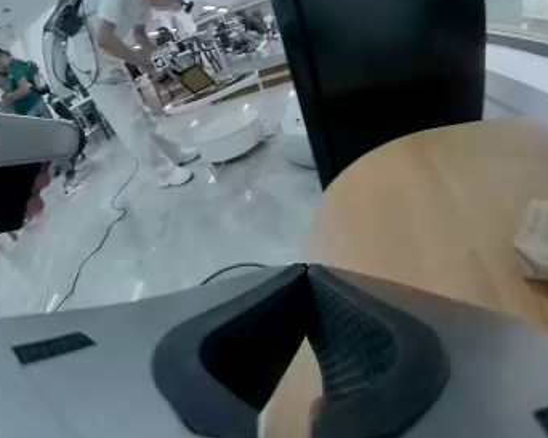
(1) Say how far pixel x=452, y=292 is from pixel x=487, y=228. In millimetres, please. Format: JSON
Solution: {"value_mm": 75}
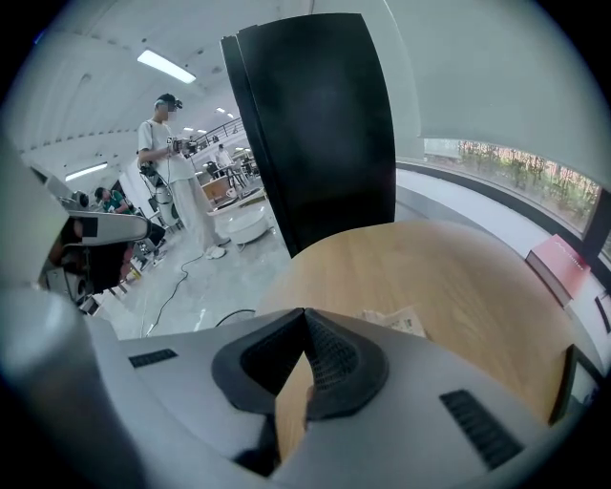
(2) Say how far pixel x=294, y=191 is from pixel x=328, y=269. In millimetres, please. Format: JSON
Solution: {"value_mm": 251}
